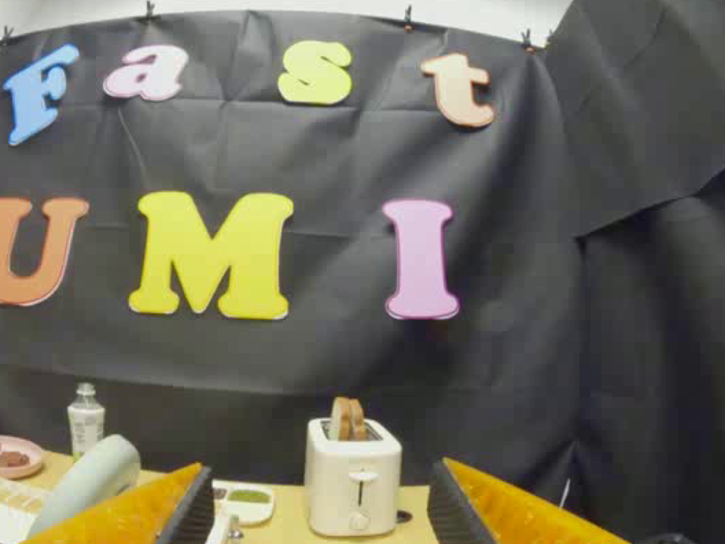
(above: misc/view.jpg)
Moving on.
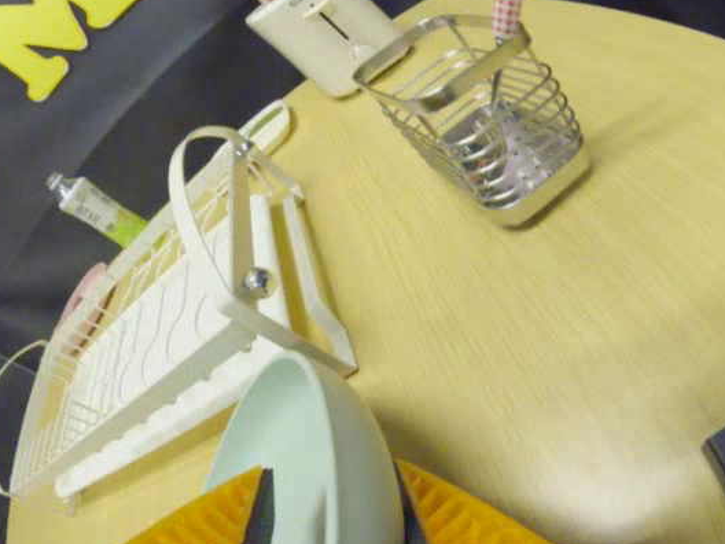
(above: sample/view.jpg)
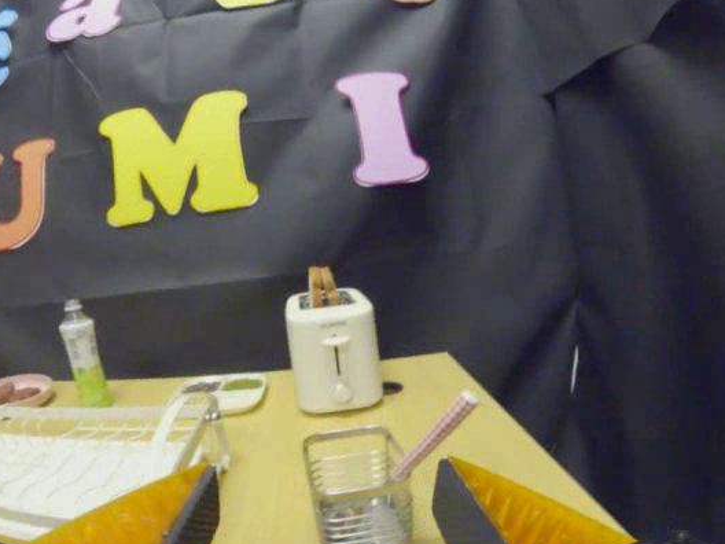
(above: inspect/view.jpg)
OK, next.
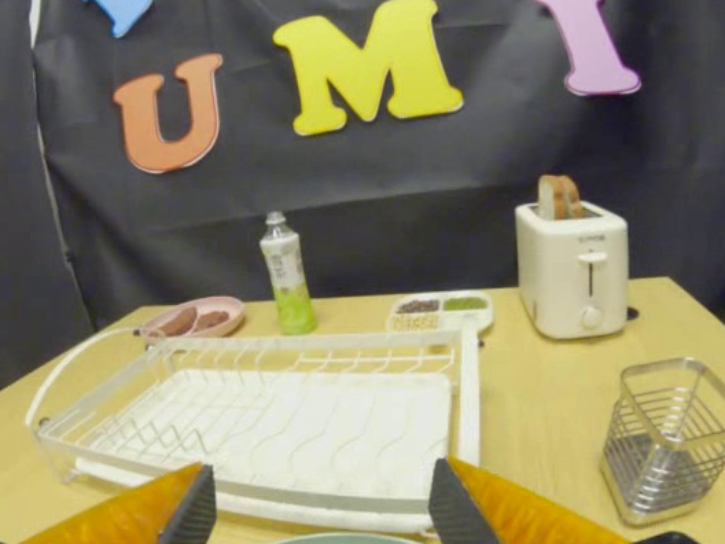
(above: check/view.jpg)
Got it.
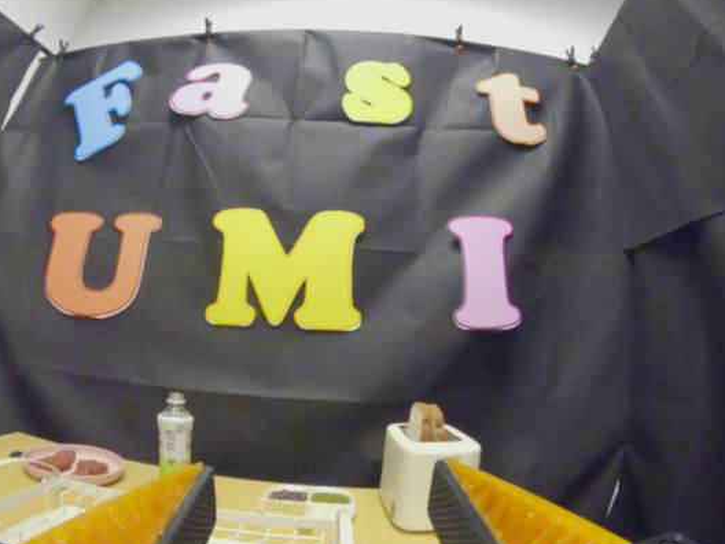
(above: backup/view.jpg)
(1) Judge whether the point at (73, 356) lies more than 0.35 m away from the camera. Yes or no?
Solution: yes
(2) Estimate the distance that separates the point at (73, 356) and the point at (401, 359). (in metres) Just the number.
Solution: 0.747
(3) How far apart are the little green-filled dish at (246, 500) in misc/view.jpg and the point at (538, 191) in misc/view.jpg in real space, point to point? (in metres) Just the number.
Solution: 0.941
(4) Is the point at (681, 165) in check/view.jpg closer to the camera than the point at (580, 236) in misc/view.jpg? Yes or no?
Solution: yes
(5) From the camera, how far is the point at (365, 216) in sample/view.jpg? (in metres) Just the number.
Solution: 0.333
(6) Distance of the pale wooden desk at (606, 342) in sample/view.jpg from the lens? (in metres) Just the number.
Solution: 0.163
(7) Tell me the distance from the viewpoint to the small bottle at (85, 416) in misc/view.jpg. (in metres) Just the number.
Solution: 0.544
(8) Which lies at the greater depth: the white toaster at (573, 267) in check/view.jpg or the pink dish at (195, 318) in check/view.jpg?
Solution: pink dish
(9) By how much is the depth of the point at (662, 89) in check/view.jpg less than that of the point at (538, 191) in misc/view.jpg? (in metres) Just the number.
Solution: 0.340
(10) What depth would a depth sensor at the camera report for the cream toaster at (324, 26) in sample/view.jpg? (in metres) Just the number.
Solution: 0.416
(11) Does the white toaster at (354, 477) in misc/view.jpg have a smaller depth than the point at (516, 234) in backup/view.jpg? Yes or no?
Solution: yes
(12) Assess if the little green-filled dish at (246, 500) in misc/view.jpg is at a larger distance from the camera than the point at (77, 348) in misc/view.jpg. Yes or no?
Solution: no
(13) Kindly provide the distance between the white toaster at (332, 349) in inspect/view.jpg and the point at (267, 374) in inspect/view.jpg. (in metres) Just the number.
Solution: 0.265
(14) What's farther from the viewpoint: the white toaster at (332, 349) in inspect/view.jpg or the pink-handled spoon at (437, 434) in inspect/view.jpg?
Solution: white toaster
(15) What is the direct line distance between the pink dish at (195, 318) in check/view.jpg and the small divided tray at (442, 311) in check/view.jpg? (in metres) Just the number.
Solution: 0.478
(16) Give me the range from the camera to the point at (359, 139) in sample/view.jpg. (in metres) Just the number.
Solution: 0.426
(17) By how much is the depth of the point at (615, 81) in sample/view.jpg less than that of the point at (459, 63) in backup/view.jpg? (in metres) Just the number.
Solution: 0.844
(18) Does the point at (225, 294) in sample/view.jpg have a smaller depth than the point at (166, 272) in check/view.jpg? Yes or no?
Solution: yes
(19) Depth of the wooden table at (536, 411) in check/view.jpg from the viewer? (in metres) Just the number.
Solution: 0.406
